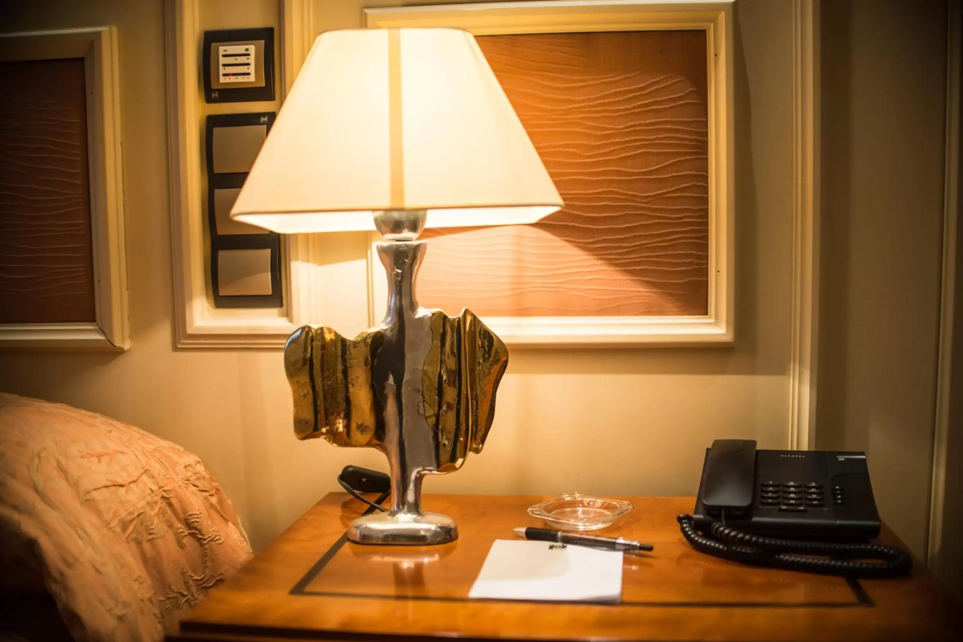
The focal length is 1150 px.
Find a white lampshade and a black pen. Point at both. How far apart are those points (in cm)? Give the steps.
White lampshade: pixel (396, 139), depth ≈ 106.8 cm
Black pen: pixel (582, 539), depth ≈ 116.1 cm
Difference across the image ≈ 42.9 cm
Depth difference = 116.1 − 106.8 = 9.3 cm
Straight-line distance = √(difference across the image² + depth difference²) = √(42.9² + 9.3²) = 43.9 cm
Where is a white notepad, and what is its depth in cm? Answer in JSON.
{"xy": [549, 572], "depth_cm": 108.9}
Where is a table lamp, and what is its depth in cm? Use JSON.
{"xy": [397, 183], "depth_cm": 105.5}
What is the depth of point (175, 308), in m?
1.434
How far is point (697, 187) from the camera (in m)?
1.360
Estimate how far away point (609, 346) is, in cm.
137.7
